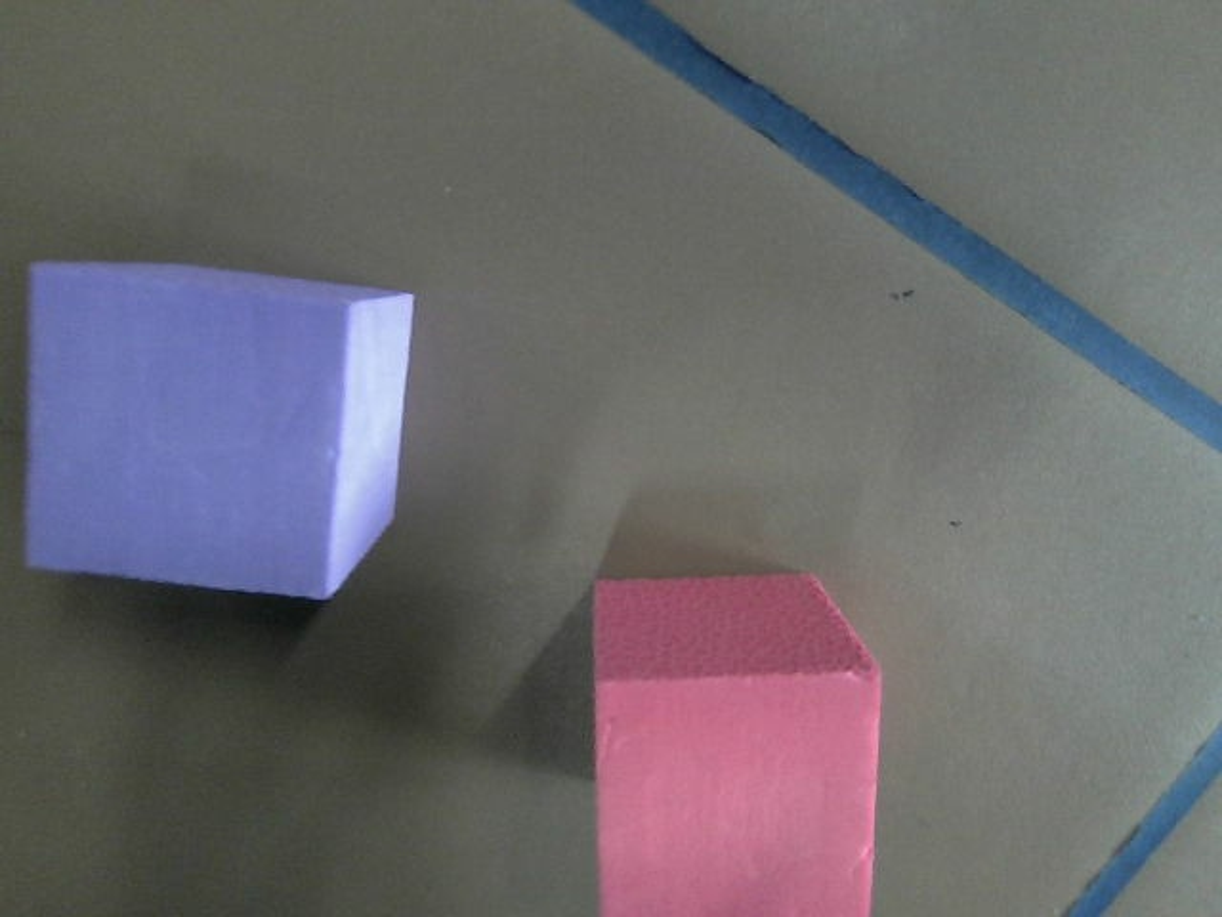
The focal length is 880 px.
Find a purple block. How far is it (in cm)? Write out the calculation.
Position in the image: (218, 409)
Opposite edges: (29, 411), (398, 445)
Apparent size = √((398 - 29)² + (445 - 411)²) = 371 px
True size ≈ 7.8 cm
Distance from the camera = focal length · true size / apparent size = 880 · 7.8 / 371 = 18.5 cm
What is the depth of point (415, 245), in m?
0.222
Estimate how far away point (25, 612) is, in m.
0.237
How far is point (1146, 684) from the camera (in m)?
0.253
